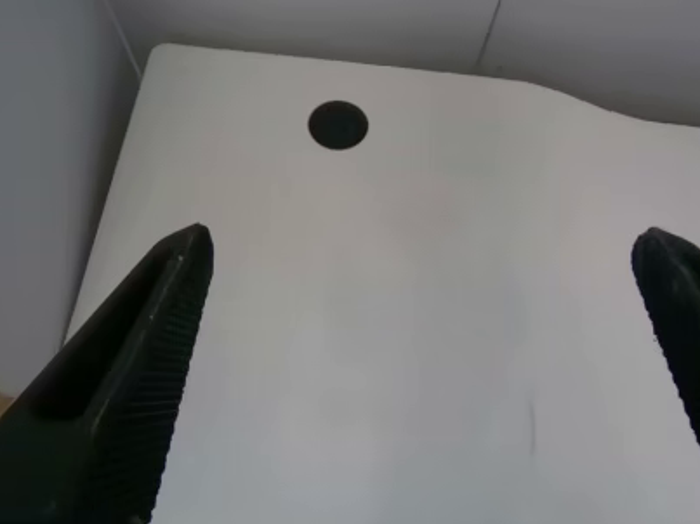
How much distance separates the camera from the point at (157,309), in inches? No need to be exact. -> Estimated at 4in.
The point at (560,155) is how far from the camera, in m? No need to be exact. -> I'd say 0.55m.
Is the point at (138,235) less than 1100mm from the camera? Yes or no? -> yes
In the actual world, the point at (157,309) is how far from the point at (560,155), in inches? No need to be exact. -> Approximately 21in.
